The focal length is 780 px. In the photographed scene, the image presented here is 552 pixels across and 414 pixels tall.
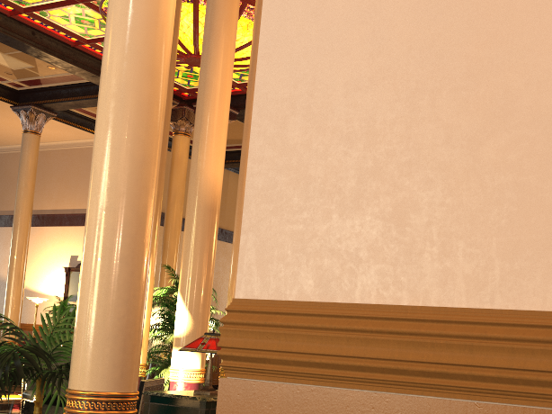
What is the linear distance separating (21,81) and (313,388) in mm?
16772

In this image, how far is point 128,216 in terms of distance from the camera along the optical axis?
4331 mm

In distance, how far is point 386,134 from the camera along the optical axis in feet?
6.14

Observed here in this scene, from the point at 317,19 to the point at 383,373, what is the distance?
2.98 ft

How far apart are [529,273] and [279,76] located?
85cm

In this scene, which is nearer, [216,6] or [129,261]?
[129,261]

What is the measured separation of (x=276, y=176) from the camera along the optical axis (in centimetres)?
203

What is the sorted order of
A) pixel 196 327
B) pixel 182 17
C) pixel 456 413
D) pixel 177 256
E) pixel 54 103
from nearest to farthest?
pixel 456 413 < pixel 196 327 < pixel 182 17 < pixel 177 256 < pixel 54 103

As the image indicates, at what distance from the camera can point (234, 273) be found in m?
9.18

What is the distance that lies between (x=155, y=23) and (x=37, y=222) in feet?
63.6

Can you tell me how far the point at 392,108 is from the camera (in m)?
1.88

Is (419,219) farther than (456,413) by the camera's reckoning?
Yes

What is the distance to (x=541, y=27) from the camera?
67.0 inches

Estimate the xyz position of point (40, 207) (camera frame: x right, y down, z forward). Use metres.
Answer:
(-6.37, 0.11, 23.06)

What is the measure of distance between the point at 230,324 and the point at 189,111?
14.9 meters

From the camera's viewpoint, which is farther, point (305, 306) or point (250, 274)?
point (250, 274)

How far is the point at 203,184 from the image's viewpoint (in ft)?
28.3

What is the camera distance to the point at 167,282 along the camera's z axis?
16.2 meters

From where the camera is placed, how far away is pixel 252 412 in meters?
1.91

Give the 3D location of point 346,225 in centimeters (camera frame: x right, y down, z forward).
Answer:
(17, 4, 189)

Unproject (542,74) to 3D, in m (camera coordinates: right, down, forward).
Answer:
(0.57, -0.29, 1.68)

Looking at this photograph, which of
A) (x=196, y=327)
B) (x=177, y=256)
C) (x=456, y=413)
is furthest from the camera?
(x=177, y=256)

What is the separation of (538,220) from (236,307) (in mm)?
793
